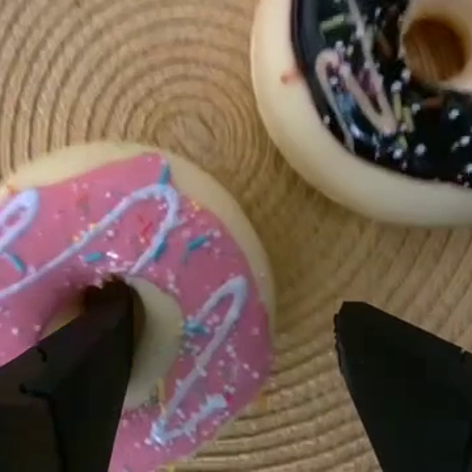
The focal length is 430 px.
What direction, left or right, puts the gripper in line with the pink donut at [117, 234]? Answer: left
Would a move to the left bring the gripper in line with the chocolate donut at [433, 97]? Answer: No
